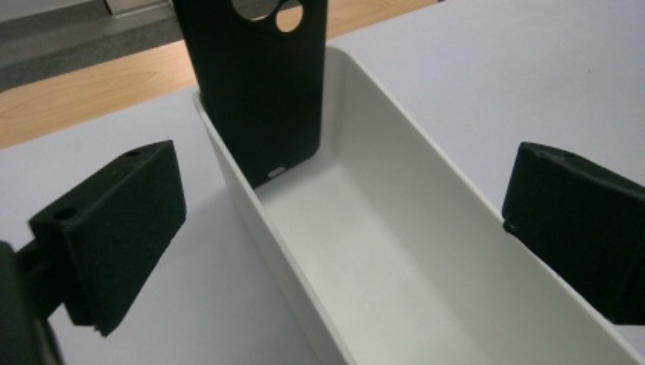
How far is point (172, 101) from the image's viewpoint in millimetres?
293

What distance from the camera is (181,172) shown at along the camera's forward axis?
256 mm

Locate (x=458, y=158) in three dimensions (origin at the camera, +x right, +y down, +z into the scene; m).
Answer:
(0.118, -0.021, 0.285)

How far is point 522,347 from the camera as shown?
0.557 feet

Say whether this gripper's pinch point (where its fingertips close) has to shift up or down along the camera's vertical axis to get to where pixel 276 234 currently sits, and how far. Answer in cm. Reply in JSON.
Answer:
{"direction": "down", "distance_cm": 2.6}

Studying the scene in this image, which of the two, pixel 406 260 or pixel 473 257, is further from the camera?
pixel 406 260

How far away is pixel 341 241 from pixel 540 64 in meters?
0.317

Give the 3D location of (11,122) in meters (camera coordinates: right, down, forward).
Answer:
(-0.279, -0.054, 0.295)

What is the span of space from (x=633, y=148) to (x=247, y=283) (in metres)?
0.368

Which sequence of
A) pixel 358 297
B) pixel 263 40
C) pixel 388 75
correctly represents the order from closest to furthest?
1. pixel 263 40
2. pixel 358 297
3. pixel 388 75

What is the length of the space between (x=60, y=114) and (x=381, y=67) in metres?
0.311

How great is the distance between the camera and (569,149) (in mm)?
301

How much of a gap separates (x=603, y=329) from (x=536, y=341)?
40 mm

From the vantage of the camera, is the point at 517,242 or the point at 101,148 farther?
the point at 101,148

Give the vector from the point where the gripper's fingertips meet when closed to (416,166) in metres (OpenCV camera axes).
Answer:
(0.048, -0.004, 0.078)

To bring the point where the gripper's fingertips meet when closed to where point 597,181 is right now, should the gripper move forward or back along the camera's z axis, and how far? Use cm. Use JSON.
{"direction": "back", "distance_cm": 4.1}

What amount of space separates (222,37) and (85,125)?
0.189 metres

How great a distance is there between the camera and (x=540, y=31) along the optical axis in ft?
1.315

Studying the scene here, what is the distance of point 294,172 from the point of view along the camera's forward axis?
26.0 centimetres

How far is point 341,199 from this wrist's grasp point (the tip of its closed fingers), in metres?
0.145

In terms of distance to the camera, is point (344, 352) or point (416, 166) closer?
point (344, 352)

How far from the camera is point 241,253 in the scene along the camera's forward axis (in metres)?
0.226

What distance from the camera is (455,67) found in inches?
13.81

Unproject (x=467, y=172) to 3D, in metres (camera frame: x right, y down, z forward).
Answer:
(0.123, -0.009, 0.278)

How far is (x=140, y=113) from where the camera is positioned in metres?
0.283

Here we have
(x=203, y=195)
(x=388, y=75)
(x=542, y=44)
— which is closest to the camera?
(x=203, y=195)

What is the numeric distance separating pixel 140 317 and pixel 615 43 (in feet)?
1.856
